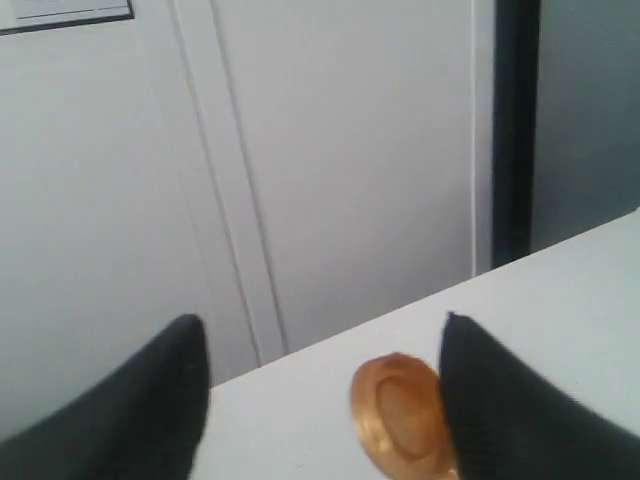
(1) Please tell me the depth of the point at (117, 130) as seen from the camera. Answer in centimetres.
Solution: 81.5 centimetres
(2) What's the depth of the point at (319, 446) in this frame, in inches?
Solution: 18.0 inches
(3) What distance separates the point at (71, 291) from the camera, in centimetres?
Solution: 86.1 centimetres
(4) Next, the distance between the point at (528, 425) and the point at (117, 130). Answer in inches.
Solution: 33.2 inches
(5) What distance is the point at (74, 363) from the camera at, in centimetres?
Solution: 90.1 centimetres
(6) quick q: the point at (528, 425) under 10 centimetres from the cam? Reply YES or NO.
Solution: YES
